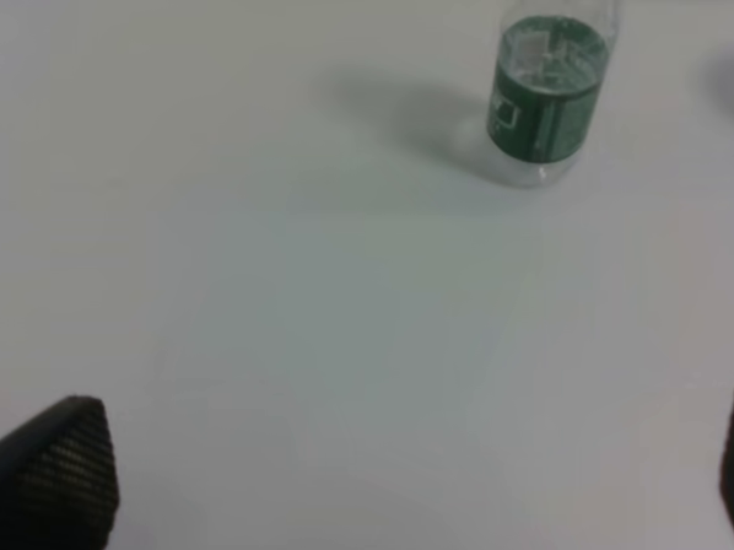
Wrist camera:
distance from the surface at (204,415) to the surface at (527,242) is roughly 0.187 m
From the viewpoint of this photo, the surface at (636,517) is 0.311 m away.
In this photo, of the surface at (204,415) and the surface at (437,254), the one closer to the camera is the surface at (204,415).
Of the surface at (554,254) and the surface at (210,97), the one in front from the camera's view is the surface at (554,254).
